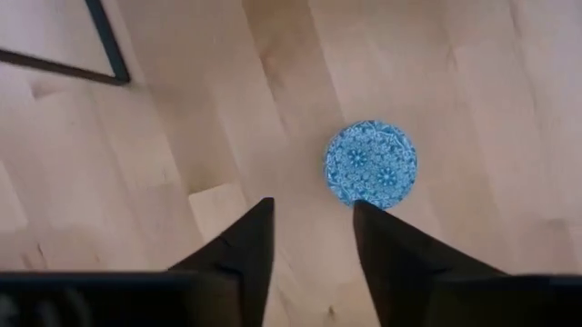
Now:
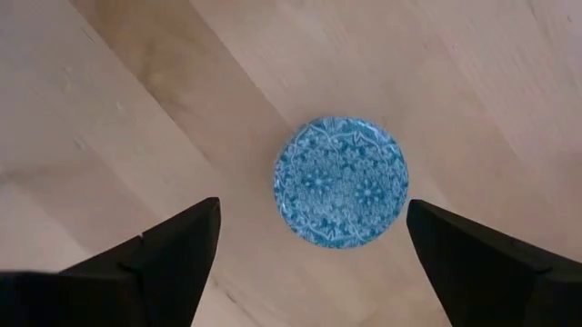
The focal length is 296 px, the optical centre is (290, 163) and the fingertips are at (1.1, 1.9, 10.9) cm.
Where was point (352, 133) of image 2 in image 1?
[390, 134]
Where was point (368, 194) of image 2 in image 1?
[386, 178]
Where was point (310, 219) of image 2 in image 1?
[343, 180]
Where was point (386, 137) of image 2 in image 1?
[410, 145]
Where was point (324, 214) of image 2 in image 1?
[353, 181]
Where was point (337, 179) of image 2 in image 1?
[370, 161]
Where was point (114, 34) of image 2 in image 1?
[257, 23]
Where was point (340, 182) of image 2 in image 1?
[371, 163]
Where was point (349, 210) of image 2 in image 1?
[370, 184]
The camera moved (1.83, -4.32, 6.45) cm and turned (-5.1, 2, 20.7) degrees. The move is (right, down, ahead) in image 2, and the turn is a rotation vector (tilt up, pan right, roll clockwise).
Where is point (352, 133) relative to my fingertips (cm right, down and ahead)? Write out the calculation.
Match in image 1: (390, 134)
Lens distortion: small
Corrected for the turn = (390, 134) rotated by (5.1, -2, -20.7) degrees = (359, 76)
Parallax in y = 76 - 133 = -57 px
Pixels from centre = 76 - 163 = -87 px
Depth = (focal length * move down - pixels from centre * move ahead) / parallax = (296 * (-4.32) - (-87) * 6.45) / (-57) = (-1278.72 - (-561.15)) / (-57) = -717.57 / (-57) = 12.6 cm
Right of the camera = (x - centre x) * depth / focal length = (352 - 290) * 12.6 / 296 = 2.6 cm
Down from the camera = (y - centre y) * depth / focal length = (133 - 163) * 12.6 / 296 = -1.3 cm
Offset = (right, down, depth) - fingertips = (2.6, -1.3, 12.6) - (1.1, 1.9, 10.9) = (1.5, -3.2, 1.7) cm
Is that point where the fingertips would close? no
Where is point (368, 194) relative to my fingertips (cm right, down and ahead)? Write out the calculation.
Match in image 1: (386, 178)
Lens distortion: small
Corrected for the turn = (386, 178) rotated by (5.1, -2, -20.7) degrees = (370, 119)
Parallax in y = 119 - 194 = -75 px
Pixels from centre = 119 - 163 = -44 px
Depth = (focal length * move down - pixels from centre * move ahead) / parallax = (296 * (-4.32) - (-44) * 6.45) / (-75) = (-1278.72 - (-283.8)) / (-75) = -994.92 / (-75) = 13.3 cm
Right of the camera = (x - centre x) * depth / focal length = (368 - 290) * 13.3 / 296 = 3.5 cm
Down from the camera = (y - centre y) * depth / focal length = (194 - 163) * 13.3 / 296 = 1.4 cm
Offset = (right, down, depth) - fingertips = (3.5, 1.4, 13.3) - (1.1, 1.9, 10.9) = (2.4, -0.5, 2.4) cm
Is that point where the fingertips would close? no
